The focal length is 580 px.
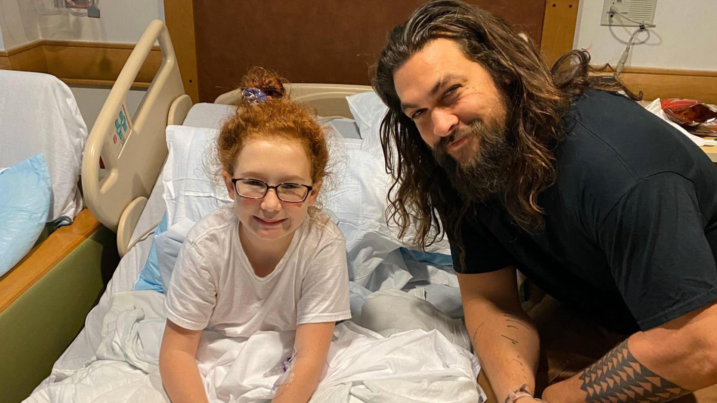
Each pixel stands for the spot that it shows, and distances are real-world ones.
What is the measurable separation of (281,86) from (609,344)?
0.98 metres

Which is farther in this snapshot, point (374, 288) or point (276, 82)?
point (374, 288)

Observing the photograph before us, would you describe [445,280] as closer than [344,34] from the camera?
Yes

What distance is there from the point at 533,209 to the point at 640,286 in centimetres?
24

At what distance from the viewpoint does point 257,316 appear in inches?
51.9

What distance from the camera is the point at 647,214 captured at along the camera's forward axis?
965 millimetres

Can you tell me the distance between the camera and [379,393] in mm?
1178

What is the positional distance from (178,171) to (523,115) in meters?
1.21

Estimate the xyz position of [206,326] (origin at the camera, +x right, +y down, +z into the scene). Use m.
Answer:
(-0.34, 0.28, 1.31)

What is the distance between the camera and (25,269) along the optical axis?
1.61 metres

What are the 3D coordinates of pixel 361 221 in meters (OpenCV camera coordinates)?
(0.01, 0.06, 1.75)

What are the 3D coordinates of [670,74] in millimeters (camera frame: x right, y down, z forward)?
(1281, -523, 2389)

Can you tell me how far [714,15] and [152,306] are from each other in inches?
91.6

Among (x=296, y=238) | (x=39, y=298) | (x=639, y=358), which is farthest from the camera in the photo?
(x=39, y=298)

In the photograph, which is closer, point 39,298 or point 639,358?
point 639,358

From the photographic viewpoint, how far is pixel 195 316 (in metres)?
1.24

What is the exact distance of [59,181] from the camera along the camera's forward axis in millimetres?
1899

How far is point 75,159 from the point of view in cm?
195

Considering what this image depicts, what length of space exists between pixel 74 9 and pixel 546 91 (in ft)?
7.26

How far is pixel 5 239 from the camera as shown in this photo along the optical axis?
62.3 inches

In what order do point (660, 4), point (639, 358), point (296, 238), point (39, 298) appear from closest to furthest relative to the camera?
point (639, 358)
point (296, 238)
point (39, 298)
point (660, 4)

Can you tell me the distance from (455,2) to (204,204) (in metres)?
1.04

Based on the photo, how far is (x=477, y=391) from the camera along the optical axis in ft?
4.15
